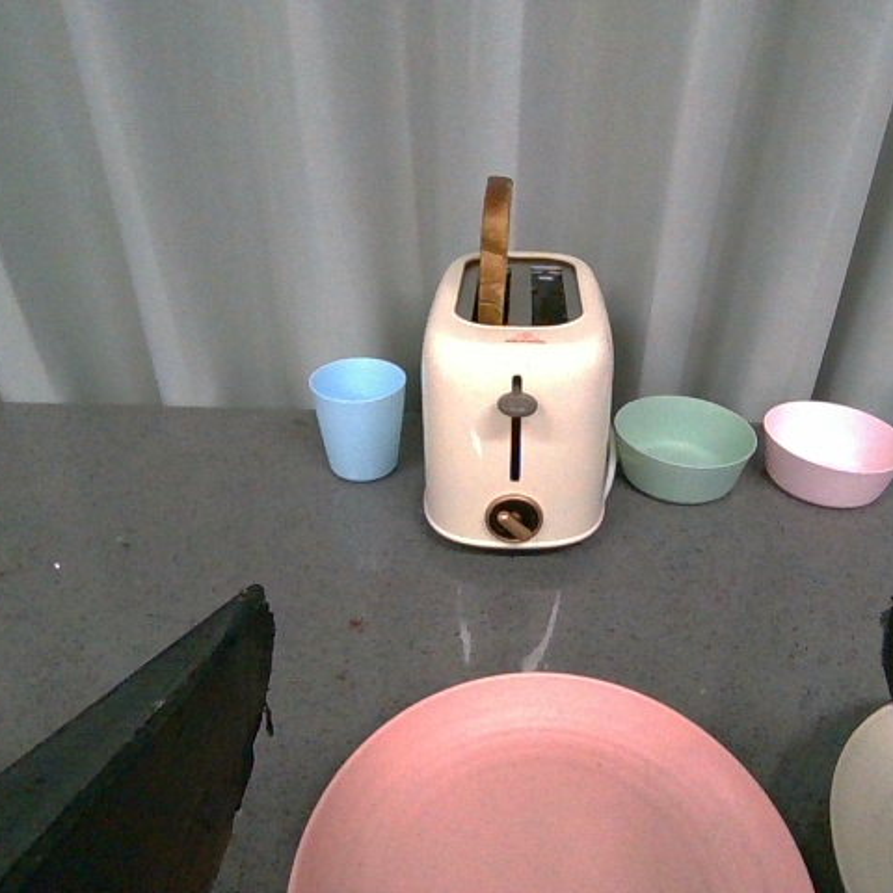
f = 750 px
What is the projected distance from the fingertips to the pink plate seen at 536,782 along the approach direction?
1. 179 mm
2. 106 mm
3. 63 mm
1
